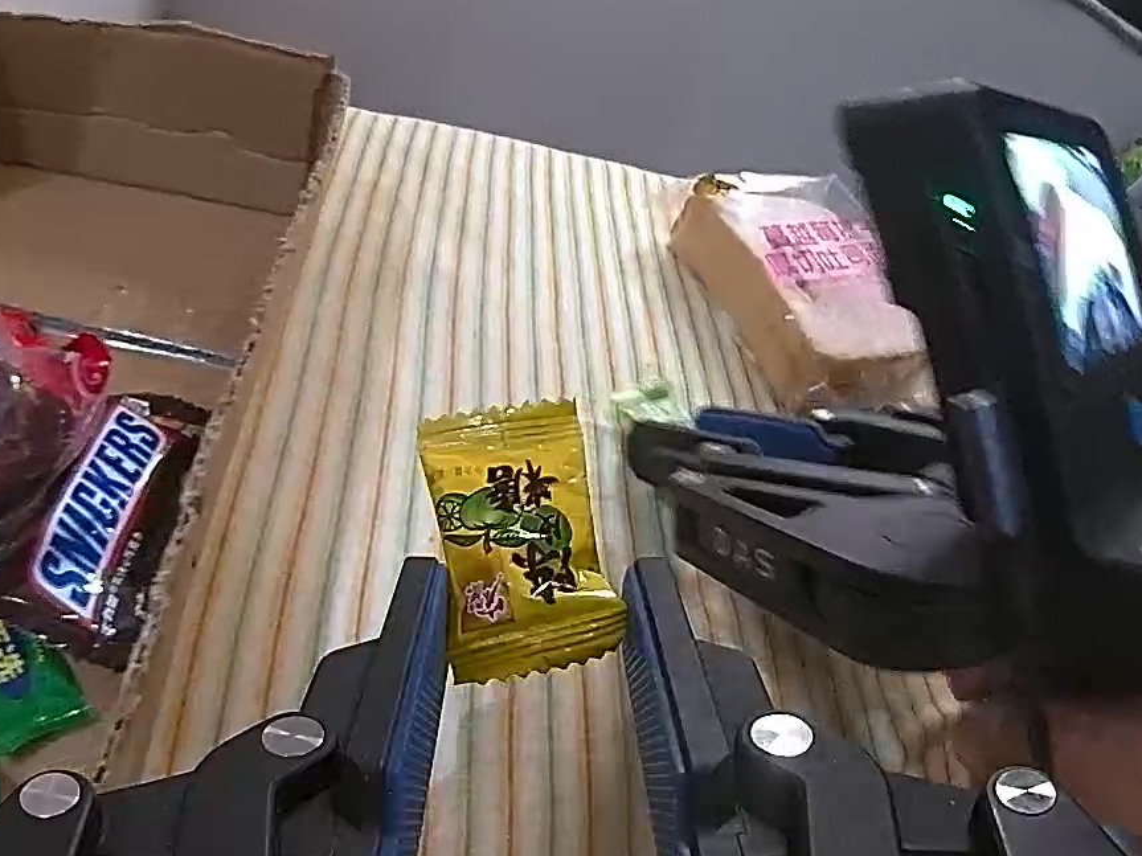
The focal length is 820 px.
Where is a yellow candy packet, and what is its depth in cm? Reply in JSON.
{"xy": [533, 599], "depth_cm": 12.2}
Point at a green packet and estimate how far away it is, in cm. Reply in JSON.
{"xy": [19, 683], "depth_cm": 13.3}
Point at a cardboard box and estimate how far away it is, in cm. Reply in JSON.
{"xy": [122, 181], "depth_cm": 26.9}
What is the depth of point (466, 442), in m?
0.136
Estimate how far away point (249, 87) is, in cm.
25.6
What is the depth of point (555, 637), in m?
0.120
